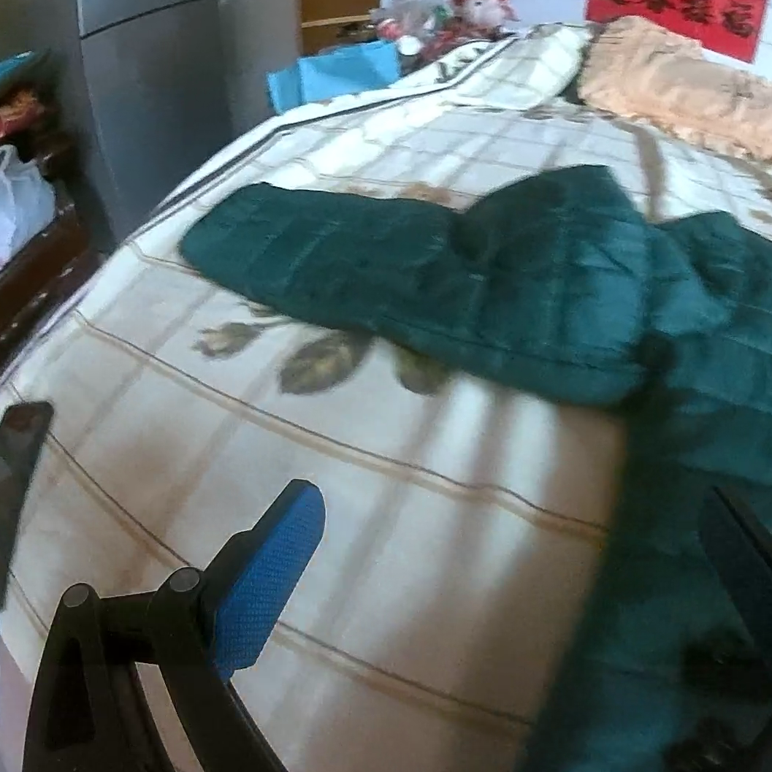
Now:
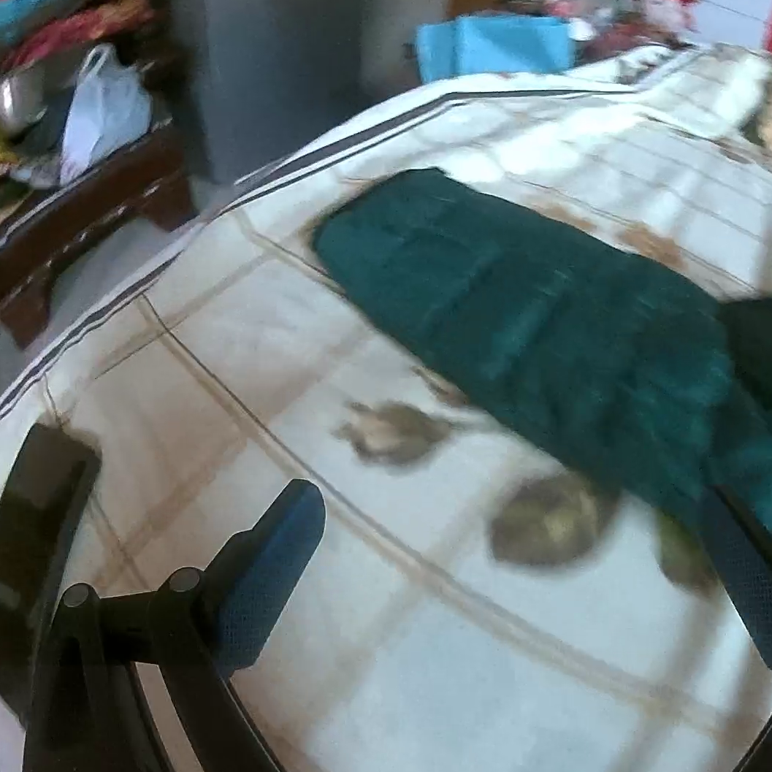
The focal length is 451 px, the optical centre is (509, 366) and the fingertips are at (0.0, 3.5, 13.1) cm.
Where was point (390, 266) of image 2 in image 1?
[223, 247]
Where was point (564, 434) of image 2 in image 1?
[317, 306]
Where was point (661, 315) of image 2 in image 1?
[399, 226]
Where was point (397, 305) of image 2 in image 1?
[227, 267]
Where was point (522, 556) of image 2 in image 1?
[300, 387]
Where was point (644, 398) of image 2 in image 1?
[375, 273]
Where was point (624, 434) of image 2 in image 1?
[354, 294]
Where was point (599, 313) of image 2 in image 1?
[351, 236]
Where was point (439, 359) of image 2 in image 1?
[252, 291]
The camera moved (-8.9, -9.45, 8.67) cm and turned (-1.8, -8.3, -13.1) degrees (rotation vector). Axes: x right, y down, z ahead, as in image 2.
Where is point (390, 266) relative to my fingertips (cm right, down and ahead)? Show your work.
Match in image 1: (223, 247)
Lens distortion: too large to triangulate
Depth ≈ 23.7 cm
Right of the camera ≈ -6.5 cm
Down from the camera ≈ -5.5 cm
From the fingertips = (right, down, depth) - fingertips = (-6.5, -5.5, 23.7) - (0.0, 3.5, 13.1) = (-6.5, -9.0, 10.6) cm
Would the fingertips close on that exact spot? no
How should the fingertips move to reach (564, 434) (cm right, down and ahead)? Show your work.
Match in image 1: (317, 306)
Lens distortion: small
With the camera's turn undone = (317, 306) rotated by (1.8, 8.3, 13.1) degrees = (408, 262)
Shift in y = 262 - 434 = -172 px
Pixels from centre = 262 - 366 = -104 px
Depth = (focal length × move down - pixels from centre × move ahead) / shift = (451 × (-9.45) - (-104) × 8.67) / (-172) = (-4261.95 - (-901.68)) / (-172) = -3360.27 / (-172) = 19.5 cm
Right of the camera = (x - centre x) × depth / focal length = (564 - 509) × 19.5 / 451 = 2.4 cm
Down from the camera = (y - centre y) × depth / focal length = (434 - 366) × 19.5 / 451 = 2.9 cm
From the fingertips = (right, down, depth) - fingertips = (2.4, 2.9, 19.5) - (0.0, 3.5, 13.1) = (2.4, -0.6, 6.4) cm
Would the fingertips close on that exact spot? no
